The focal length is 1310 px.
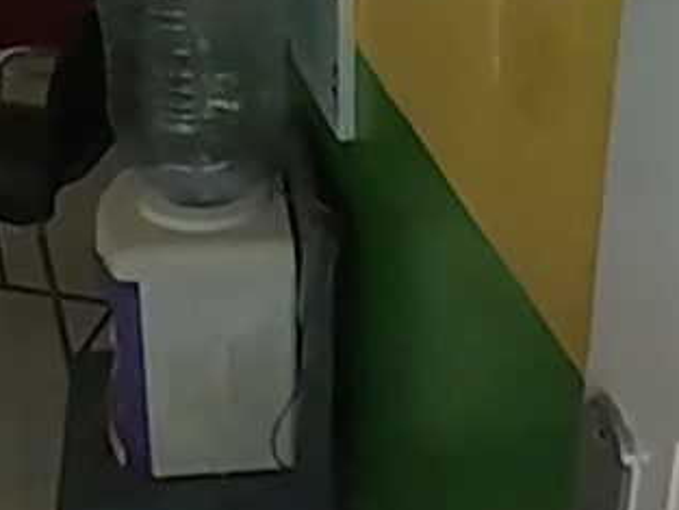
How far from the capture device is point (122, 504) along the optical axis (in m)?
1.84

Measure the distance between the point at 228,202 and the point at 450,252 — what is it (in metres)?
0.29

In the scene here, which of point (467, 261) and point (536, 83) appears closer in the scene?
point (536, 83)

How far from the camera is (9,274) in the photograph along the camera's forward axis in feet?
9.26

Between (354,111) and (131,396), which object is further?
(131,396)

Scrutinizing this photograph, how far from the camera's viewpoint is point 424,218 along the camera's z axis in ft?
5.47

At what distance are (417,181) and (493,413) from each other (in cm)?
37.7

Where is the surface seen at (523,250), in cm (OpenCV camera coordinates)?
(15.4, -0.4, 109.9)

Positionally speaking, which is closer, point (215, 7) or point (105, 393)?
point (215, 7)

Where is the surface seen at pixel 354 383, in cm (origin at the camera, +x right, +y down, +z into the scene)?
(2.0, 17.4, 179.8)

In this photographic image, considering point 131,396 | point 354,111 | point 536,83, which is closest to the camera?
point 536,83

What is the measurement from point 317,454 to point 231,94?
0.52m

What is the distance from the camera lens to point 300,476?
1852mm

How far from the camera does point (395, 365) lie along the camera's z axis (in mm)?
1785

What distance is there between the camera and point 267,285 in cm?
172.0

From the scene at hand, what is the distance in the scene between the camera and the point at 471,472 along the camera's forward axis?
1842 mm

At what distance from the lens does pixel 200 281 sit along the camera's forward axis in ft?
5.60

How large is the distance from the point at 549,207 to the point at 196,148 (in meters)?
0.72

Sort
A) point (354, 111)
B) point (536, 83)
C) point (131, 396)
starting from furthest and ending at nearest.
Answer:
point (131, 396), point (354, 111), point (536, 83)

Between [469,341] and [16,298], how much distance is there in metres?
1.35

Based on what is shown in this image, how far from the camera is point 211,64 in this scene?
5.388 ft

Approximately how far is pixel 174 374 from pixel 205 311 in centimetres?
10.1

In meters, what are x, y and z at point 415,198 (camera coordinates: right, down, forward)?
(0.095, -0.071, 1.648)
